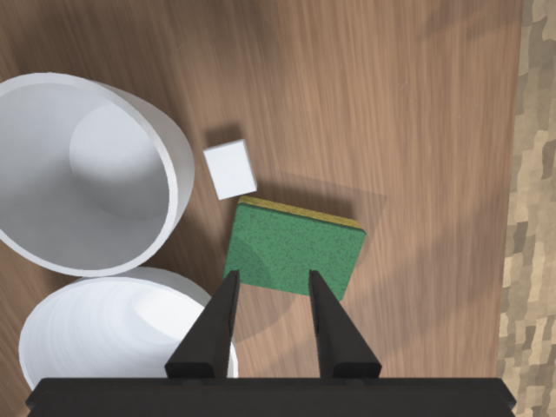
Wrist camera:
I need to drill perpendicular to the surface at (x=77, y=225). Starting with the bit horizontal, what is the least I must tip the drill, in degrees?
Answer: 7°
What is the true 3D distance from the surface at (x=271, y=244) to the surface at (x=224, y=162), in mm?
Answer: 69 millimetres
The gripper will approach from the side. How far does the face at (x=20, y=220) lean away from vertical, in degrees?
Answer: 2°
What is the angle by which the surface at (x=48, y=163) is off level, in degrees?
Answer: 81°
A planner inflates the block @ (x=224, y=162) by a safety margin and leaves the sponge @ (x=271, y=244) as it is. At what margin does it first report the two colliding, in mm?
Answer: 5 millimetres
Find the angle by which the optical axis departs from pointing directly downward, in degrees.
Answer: 18°
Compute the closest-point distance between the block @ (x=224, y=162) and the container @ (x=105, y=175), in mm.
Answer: 9 millimetres
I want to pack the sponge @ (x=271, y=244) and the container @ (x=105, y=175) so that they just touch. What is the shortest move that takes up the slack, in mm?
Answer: 33 millimetres
